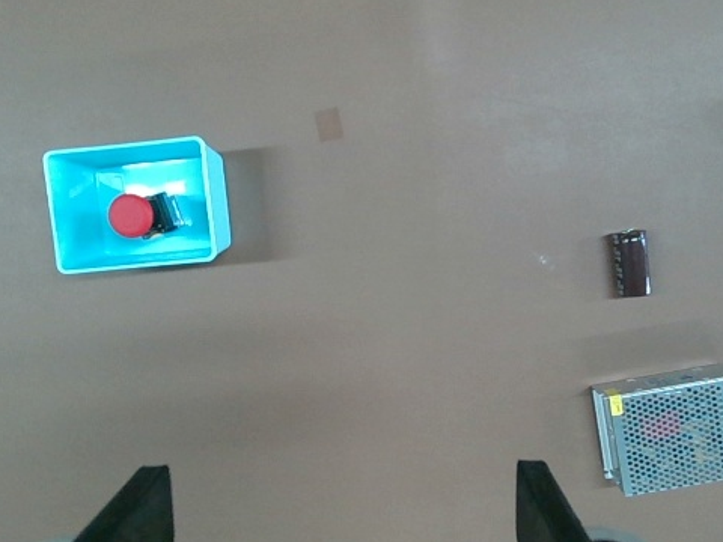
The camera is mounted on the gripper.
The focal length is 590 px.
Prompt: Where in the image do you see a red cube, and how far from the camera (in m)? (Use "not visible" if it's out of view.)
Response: not visible

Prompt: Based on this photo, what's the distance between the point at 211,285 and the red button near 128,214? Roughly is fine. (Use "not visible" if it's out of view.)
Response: 0.12 metres

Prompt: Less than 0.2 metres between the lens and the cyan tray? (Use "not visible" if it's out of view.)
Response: no

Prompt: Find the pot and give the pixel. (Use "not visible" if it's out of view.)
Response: not visible

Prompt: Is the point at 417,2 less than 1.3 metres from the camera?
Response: yes

